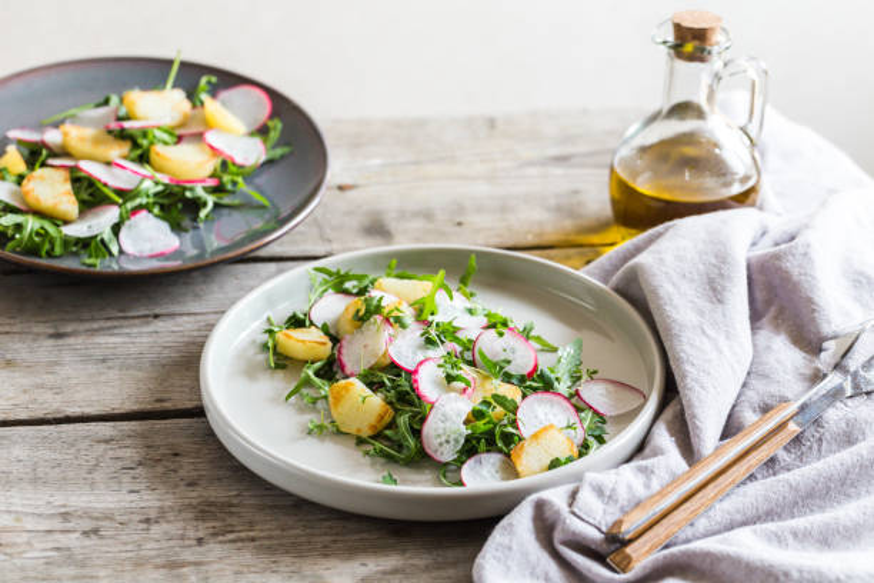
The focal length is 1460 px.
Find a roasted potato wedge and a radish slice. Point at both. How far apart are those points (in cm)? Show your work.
Roasted potato wedge: pixel (93, 143), depth ≈ 100.9 cm
Radish slice: pixel (549, 415), depth ≈ 80.3 cm
Offset across the image ≈ 34.5 cm
Depth offset = 100.9 - 80.3 = 20.6 cm
Straight-line distance = √(offset across the image² + depth offset²) = √(34.5² + 20.6²) = 40.2 cm
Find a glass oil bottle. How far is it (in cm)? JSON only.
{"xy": [690, 133], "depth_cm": 96.1}
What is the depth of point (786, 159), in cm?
109.0
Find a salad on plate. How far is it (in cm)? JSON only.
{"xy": [441, 376], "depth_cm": 81.4}
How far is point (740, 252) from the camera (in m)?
0.89
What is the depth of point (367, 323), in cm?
84.3
